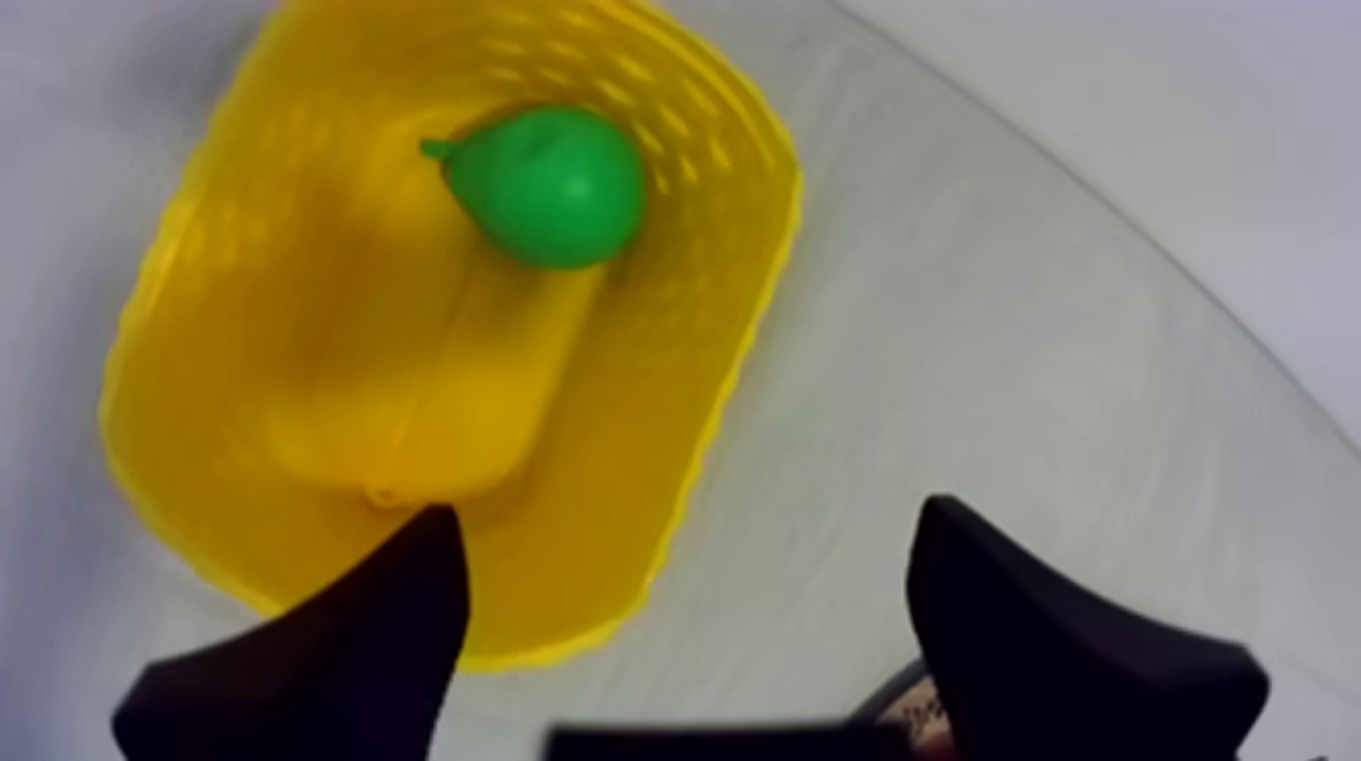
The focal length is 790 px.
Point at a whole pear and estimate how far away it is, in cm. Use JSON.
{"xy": [543, 189], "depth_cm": 26.7}
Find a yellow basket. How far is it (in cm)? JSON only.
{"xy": [225, 345], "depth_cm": 25.0}
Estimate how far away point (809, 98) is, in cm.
38.9
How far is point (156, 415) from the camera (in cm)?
21.4
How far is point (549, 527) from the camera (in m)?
0.288
